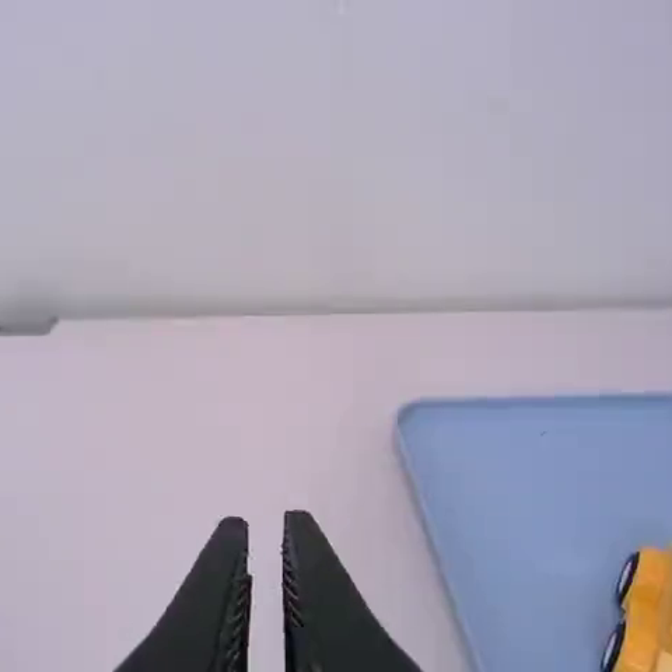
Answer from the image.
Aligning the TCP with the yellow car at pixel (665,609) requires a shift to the right.
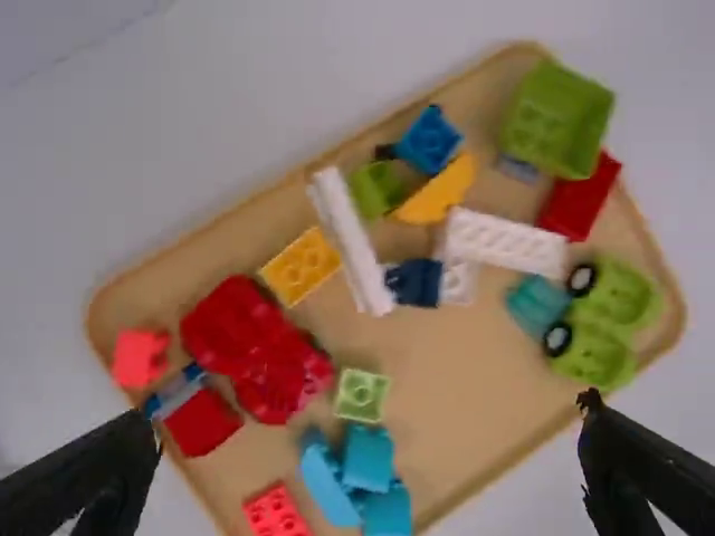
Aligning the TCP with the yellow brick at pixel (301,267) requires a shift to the left.
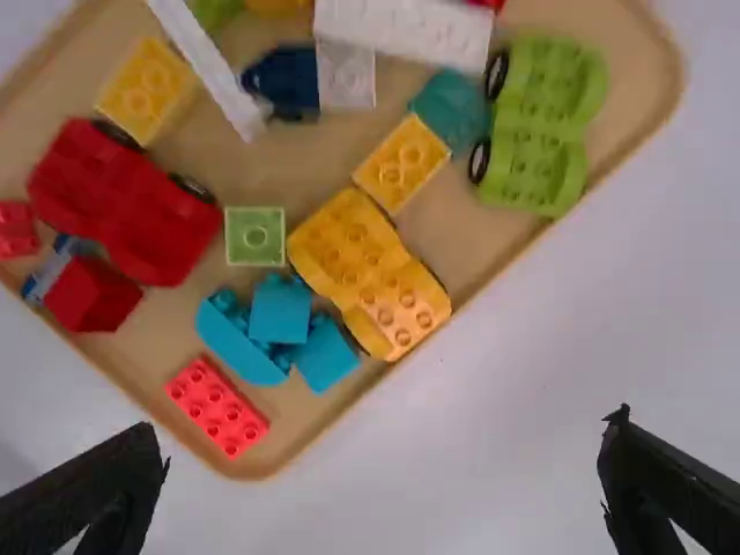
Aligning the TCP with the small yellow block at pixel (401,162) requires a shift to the right.
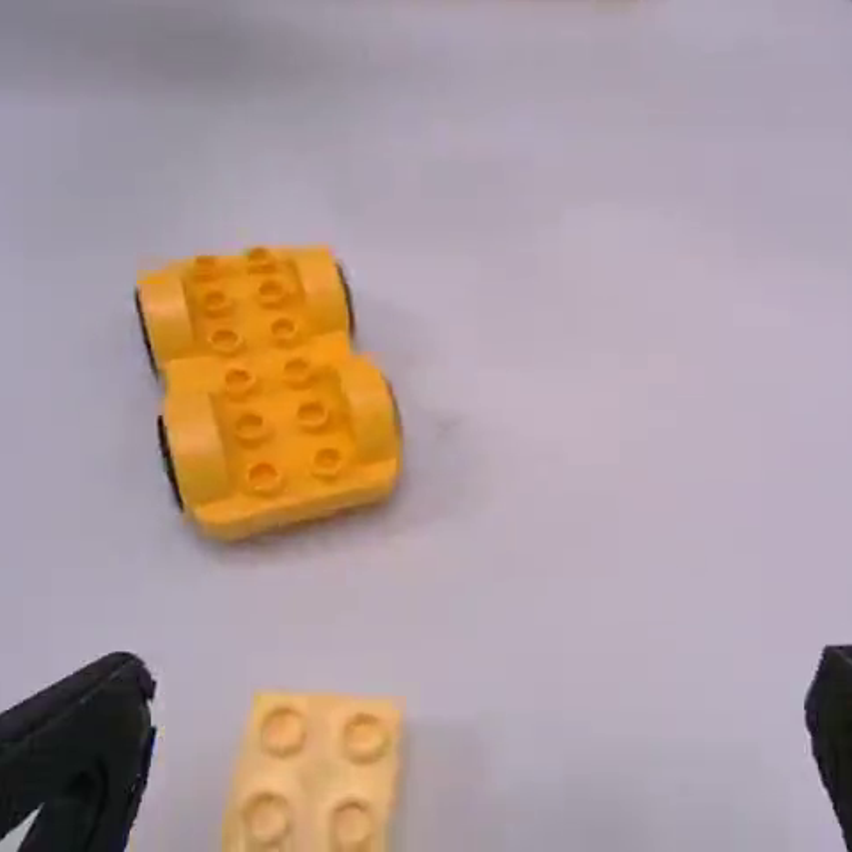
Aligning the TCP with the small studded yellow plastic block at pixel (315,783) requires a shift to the left.
